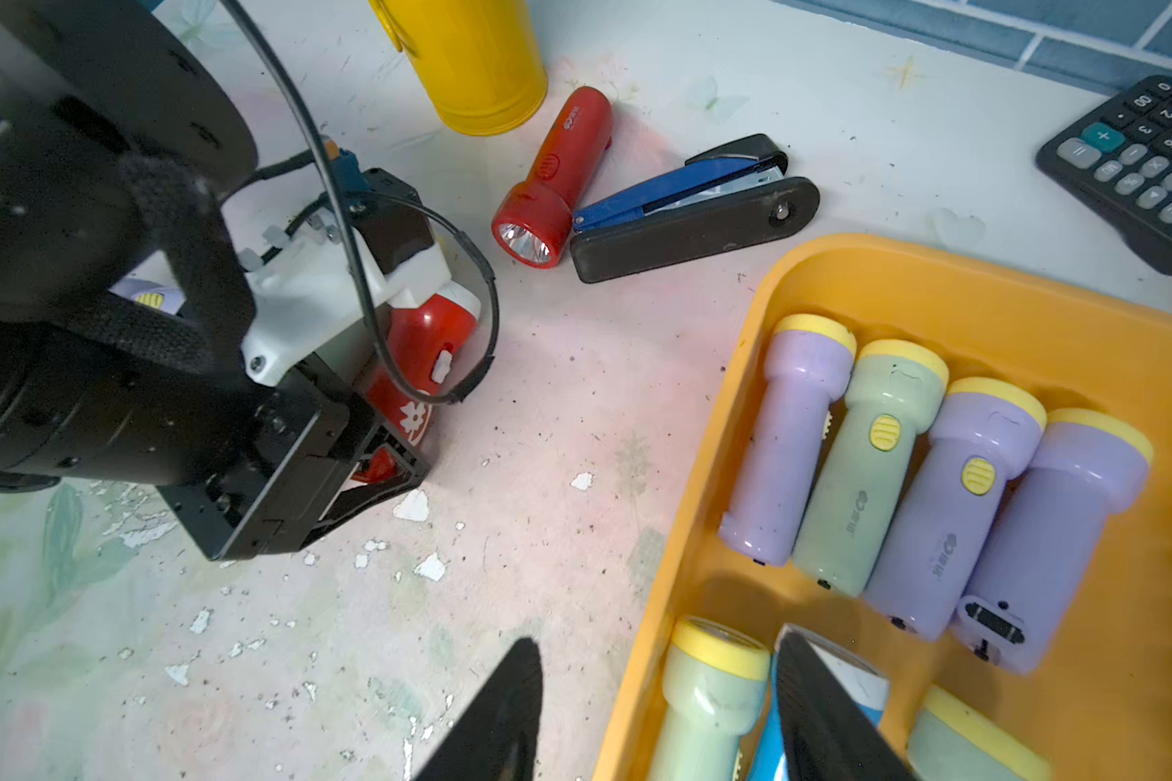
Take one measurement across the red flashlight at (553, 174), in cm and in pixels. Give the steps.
Real span ~ 12.6 cm
Endpoints: (518, 258), (591, 87)
Span in pixels = sqrt((591 - 518)**2 + (258 - 87)**2) = 186 px
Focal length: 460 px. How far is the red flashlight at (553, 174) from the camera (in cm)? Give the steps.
Distance from the camera = focal length * real span / span in pixels = 460 * 12.6 / 186 = 31.2 cm
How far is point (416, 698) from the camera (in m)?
0.242
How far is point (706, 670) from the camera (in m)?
0.197
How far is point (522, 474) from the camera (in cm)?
27.9
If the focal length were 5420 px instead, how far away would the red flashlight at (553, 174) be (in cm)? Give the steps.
Distance from the camera = focal length * real span / span in pixels = 5420 * 12.6 / 186 = 367.2 cm
